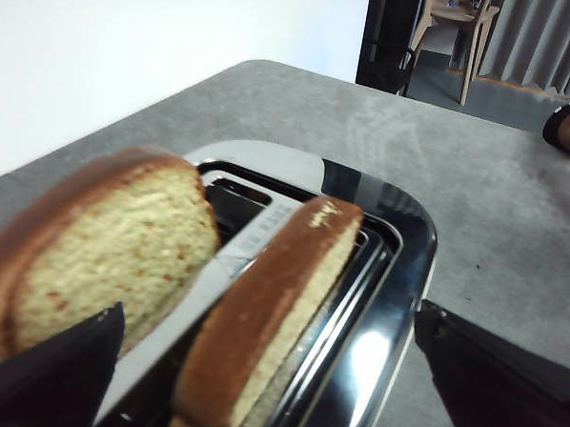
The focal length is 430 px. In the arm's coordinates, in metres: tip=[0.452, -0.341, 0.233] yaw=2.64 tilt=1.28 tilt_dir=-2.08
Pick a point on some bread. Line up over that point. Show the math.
Bread: at (124, 232)
Where the gripper would land: (271, 315)
Error right in the image ≈ -0.057 m
Error up in the image ≈ 0.043 m
Image right, in the arm's axes = (cos(yaw), sin(yaw)) = (cos(2.64), sin(2.64)) = (-0.877, 0.481)
Image up, in the arm's axes = (-sin(yaw), cos(yaw)) = (-0.481, -0.877)
Move = error right × image right + error up × image up = -0.057 × (-0.877, 0.481) + 0.043 × (-0.481, -0.877) = (0.029, -0.065) m
Goal = tip + move = (0.452, -0.341) + (0.029, -0.065) = (0.481, -0.406) m
Distance to move = √(0.029² + (-0.065)²) = 0.071 m
Lined up before moving (within 0.02 m)? 0.071 ≥ 0.02, so no
